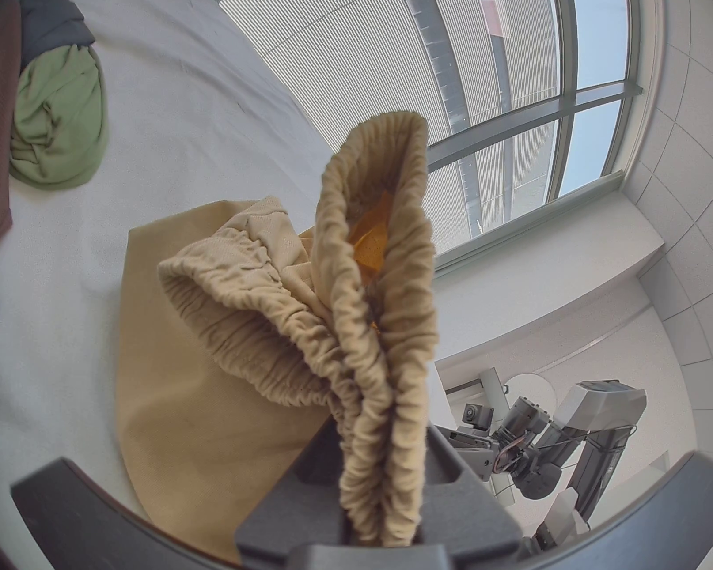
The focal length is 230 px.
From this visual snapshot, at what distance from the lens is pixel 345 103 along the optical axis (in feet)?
3.168

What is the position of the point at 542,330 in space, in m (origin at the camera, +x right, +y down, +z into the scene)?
(2.027, 0.511, 2.017)

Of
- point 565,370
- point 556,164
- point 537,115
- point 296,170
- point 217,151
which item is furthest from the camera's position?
point 565,370

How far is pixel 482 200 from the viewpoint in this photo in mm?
1592

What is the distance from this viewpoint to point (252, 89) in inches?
16.95

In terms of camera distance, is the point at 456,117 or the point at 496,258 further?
the point at 496,258

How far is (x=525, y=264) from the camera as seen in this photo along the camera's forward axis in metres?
1.737

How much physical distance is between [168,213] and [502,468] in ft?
1.641

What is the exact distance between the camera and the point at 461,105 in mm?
1047

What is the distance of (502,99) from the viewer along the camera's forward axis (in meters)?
1.006

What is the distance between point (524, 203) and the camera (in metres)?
1.692

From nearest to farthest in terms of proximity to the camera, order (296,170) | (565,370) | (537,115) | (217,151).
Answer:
(217,151) → (296,170) → (537,115) → (565,370)

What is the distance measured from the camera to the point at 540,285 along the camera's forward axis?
163.7 centimetres

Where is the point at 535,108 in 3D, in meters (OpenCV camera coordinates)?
(1.167, -1.175, 0.994)

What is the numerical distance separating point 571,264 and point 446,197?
4.423 ft

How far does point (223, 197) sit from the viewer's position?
0.832ft

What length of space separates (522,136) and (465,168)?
1.645 ft

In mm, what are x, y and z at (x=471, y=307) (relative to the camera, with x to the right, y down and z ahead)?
(1029, 206, 1896)

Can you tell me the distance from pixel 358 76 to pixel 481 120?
0.851m

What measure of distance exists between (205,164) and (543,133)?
2.019 meters

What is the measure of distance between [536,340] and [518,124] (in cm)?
214.1

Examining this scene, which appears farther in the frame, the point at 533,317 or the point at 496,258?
the point at 496,258

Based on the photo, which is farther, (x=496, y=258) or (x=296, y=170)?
(x=496, y=258)
